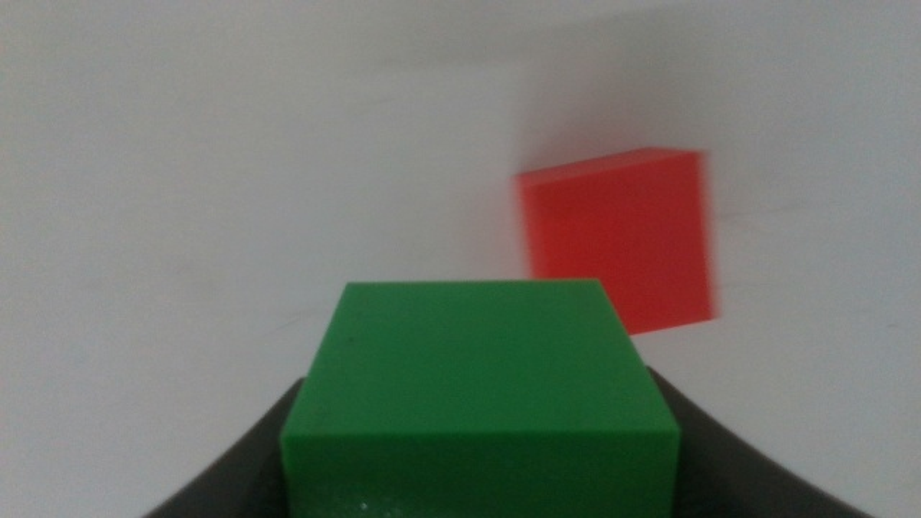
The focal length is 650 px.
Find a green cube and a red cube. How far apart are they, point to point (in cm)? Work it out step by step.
Green cube: pixel (481, 410), depth ≈ 9.5 cm
Red cube: pixel (615, 207), depth ≈ 18.2 cm
Difference in the image plane ≈ 5.4 cm
Depth difference = 18.2 − 9.5 = 8.7 cm
Straight-line distance = √(difference in the image plane² + depth difference²) = √(5.4² + 8.7²) = 10.2 cm
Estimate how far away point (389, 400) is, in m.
0.096
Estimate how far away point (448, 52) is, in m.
0.224
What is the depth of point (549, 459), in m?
0.091
